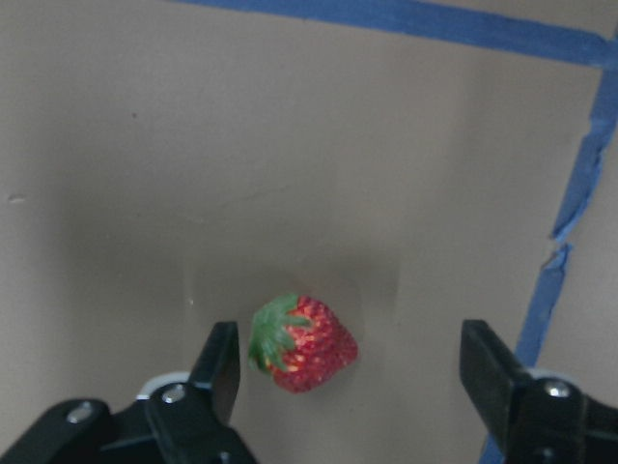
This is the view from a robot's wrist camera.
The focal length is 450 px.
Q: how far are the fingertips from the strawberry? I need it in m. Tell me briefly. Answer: approx 0.024 meters
